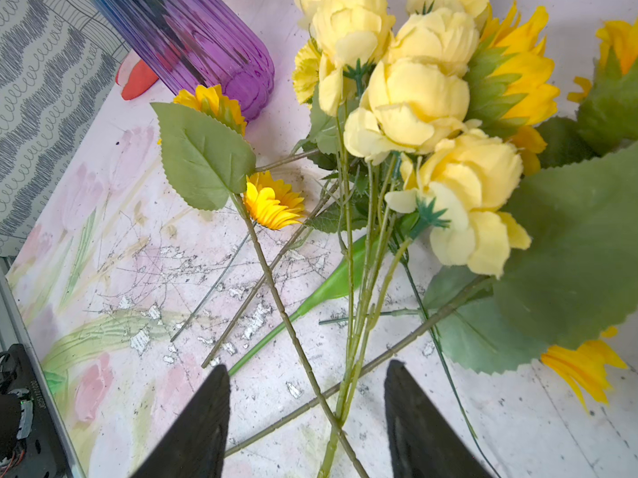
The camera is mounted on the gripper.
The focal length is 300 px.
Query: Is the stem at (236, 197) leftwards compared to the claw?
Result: yep
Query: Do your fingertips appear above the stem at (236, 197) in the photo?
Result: nope
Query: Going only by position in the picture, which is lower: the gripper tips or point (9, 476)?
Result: point (9, 476)
